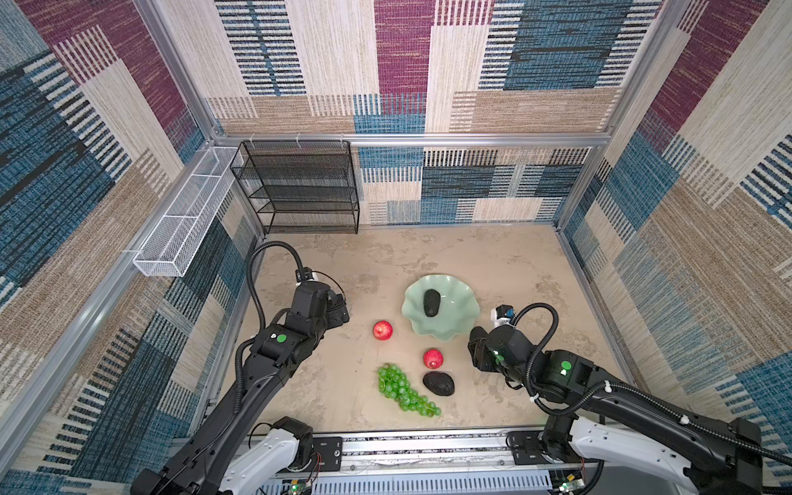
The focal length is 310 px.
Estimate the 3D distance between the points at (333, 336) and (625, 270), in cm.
89.5
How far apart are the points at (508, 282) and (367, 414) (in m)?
0.616
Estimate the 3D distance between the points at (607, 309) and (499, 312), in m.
0.547
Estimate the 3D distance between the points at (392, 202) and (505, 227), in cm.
45.6
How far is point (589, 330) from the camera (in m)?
0.951
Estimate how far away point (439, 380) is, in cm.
81.1
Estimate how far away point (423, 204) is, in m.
1.203
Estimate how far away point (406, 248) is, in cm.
117.5
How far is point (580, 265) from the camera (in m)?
1.155
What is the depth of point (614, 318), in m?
0.985
